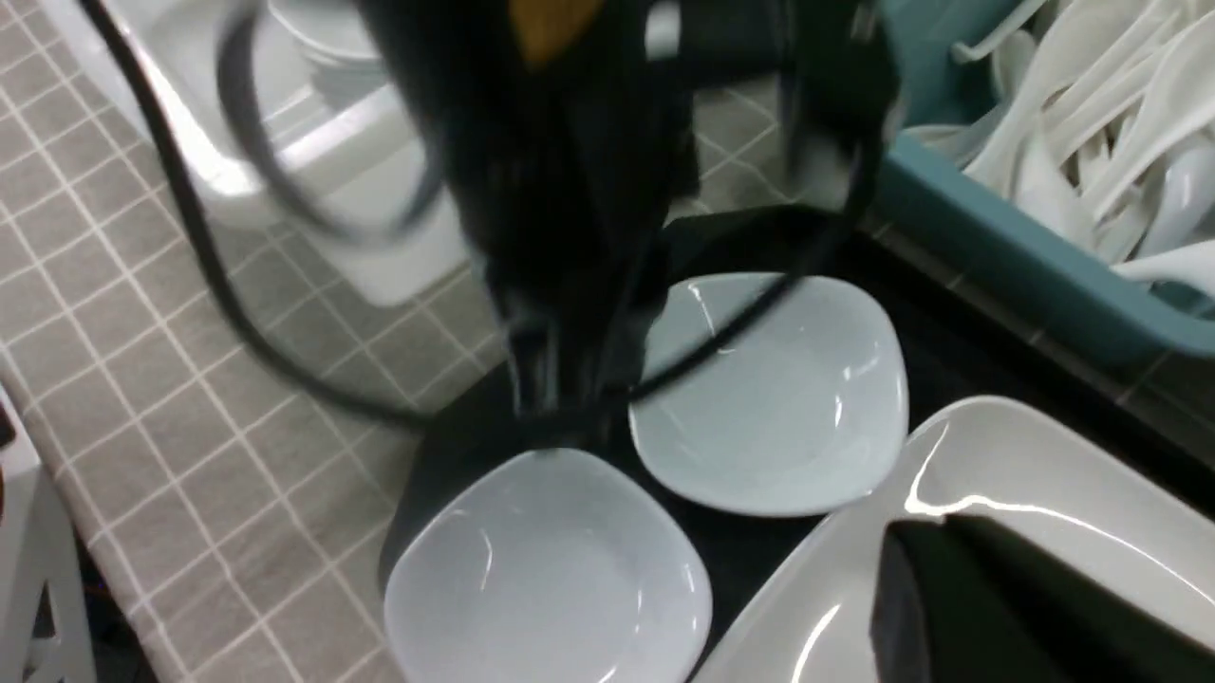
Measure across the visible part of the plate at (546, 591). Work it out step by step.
Physical size: about 13.4 cm
Edges: (396, 566), (702, 566)
Size in pixels = 702 - 396 = 306 px
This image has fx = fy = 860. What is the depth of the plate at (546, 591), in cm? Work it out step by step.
Depth = focal length * physical size / size in pixels = 860 * 13.4 / 306 = 37.7 cm
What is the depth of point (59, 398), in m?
0.474
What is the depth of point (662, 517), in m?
0.370
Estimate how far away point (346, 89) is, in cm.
44.8
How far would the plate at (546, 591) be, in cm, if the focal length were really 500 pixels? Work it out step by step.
Depth = focal length * physical size / size in pixels = 500 * 13.4 / 306 = 21.9 cm
